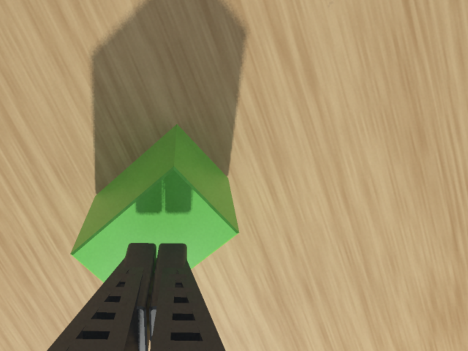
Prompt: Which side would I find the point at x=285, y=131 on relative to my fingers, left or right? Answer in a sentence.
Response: The lateral correction needed for the point at x=285, y=131 is to the right.

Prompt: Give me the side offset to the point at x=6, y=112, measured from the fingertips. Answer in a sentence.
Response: I need to move sideways to line up with the point at x=6, y=112, and the move is 5.9 centimeters to the left.

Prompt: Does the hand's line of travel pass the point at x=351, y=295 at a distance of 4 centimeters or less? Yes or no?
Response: No

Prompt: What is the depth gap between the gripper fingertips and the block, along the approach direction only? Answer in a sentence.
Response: Measured along the approach axis, the fingertips are short of the block by 1.2 centimeters.

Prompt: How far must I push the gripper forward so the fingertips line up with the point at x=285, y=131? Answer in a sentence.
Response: In the gripper's forward direction, the gap from the tips to the point at x=285, y=131 measures 5.5 centimeters.

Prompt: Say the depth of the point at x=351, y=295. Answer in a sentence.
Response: From where the picture was taken, the point at x=351, y=295 is about 19.8 centimeters away.

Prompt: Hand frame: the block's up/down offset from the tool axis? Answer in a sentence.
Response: Relative to where the jaws point in the wrist view, the block is 1.2 centimeters up.

